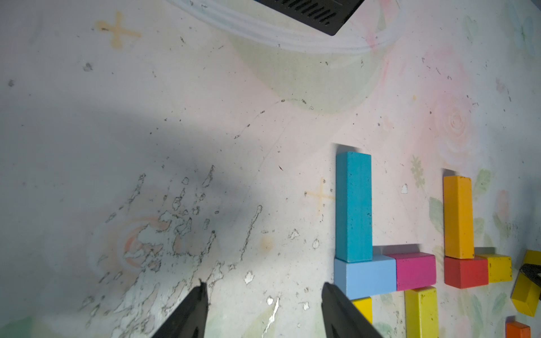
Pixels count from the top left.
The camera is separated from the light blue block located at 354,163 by 0.17 m.
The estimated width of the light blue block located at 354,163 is 0.03 m.
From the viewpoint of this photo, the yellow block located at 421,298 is 0.19 m away.
